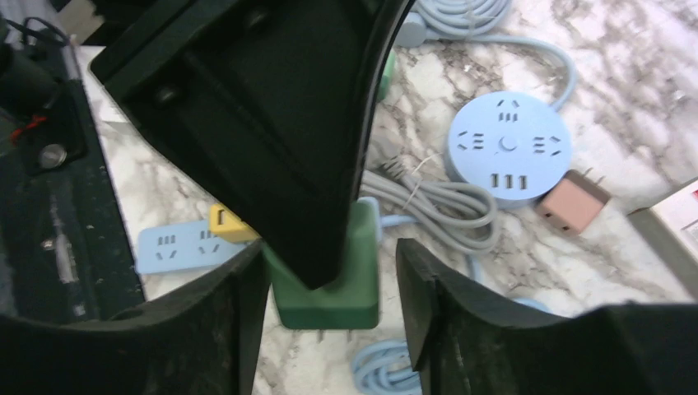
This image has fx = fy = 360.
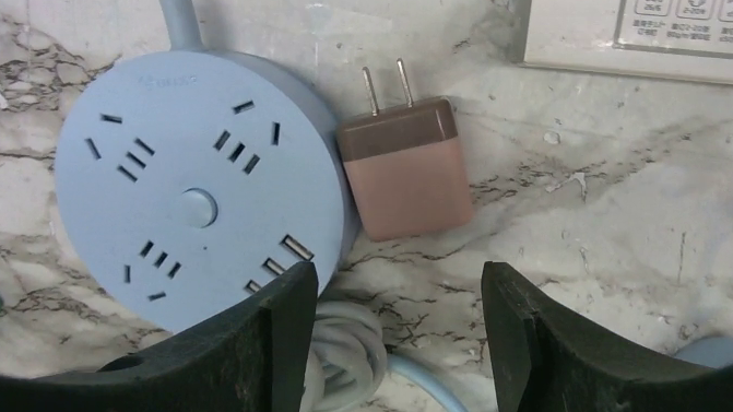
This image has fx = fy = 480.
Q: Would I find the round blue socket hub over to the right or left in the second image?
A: left
